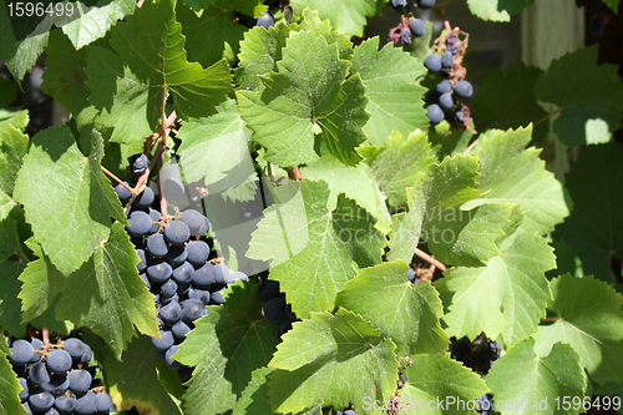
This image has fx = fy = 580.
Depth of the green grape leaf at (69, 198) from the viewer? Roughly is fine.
14 in.
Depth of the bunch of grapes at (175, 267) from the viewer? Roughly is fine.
16 in.
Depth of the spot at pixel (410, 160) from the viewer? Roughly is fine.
16 in.
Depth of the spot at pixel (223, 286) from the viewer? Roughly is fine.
17 in.
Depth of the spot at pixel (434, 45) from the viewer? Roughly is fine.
21 in.
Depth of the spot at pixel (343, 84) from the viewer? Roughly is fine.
14 in.
